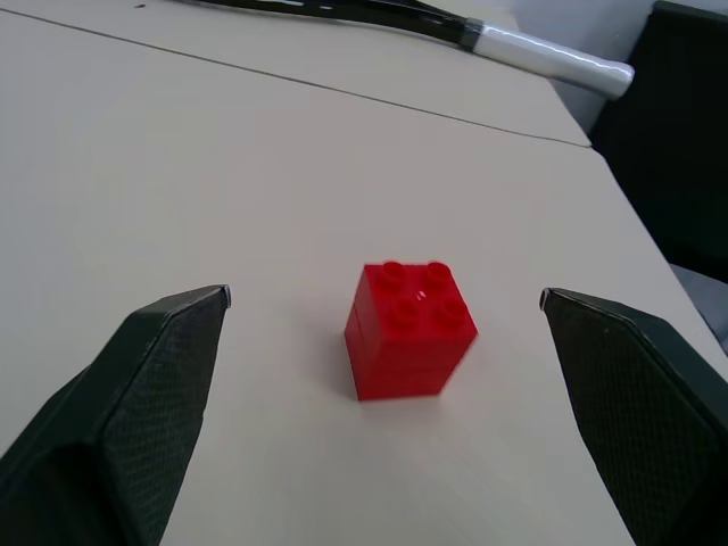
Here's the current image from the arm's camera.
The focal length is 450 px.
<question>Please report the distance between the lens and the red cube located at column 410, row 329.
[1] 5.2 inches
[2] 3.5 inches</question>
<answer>[1] 5.2 inches</answer>
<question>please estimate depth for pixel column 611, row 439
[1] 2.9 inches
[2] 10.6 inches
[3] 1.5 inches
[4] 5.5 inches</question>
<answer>[1] 2.9 inches</answer>
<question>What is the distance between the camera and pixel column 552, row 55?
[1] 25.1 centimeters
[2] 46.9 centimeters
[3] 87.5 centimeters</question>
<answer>[2] 46.9 centimeters</answer>
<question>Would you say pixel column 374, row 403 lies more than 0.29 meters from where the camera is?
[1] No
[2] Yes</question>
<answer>[1] No</answer>
